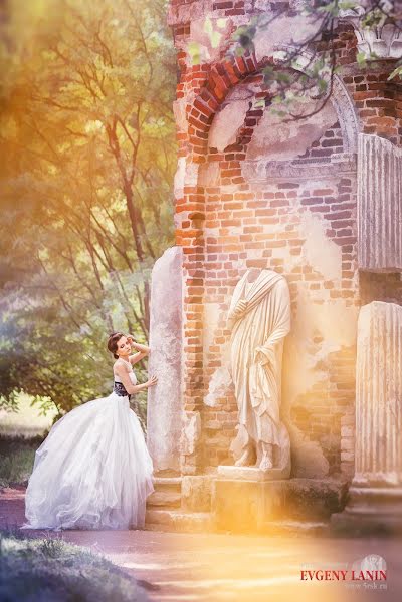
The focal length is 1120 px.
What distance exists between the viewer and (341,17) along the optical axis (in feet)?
35.9

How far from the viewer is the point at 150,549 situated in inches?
393

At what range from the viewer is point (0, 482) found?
15914 mm

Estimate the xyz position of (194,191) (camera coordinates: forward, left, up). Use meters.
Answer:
(11.78, 0.07, 1.16)

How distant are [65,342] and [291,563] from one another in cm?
1001

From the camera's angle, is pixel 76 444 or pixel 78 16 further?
pixel 78 16

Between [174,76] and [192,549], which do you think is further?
[174,76]

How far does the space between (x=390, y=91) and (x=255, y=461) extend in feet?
12.8

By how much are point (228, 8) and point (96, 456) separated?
482 cm

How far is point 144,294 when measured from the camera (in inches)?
725

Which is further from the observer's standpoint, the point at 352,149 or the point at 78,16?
the point at 78,16

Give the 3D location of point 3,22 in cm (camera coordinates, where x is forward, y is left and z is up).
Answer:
(1016, 180, 254)

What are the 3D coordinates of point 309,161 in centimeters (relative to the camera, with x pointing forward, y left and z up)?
(1134, -110, 143)

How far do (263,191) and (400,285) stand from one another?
176 centimetres

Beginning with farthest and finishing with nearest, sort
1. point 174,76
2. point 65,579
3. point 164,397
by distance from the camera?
point 174,76 > point 164,397 > point 65,579

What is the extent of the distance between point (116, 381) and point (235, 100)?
3.22m

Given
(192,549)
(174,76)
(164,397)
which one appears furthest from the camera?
(174,76)

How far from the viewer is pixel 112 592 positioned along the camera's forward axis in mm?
7004

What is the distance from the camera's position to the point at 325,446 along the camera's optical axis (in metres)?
11.1

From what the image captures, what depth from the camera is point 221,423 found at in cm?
1153

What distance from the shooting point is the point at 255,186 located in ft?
38.0

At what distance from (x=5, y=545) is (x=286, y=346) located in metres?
4.47

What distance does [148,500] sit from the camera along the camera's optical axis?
457 inches
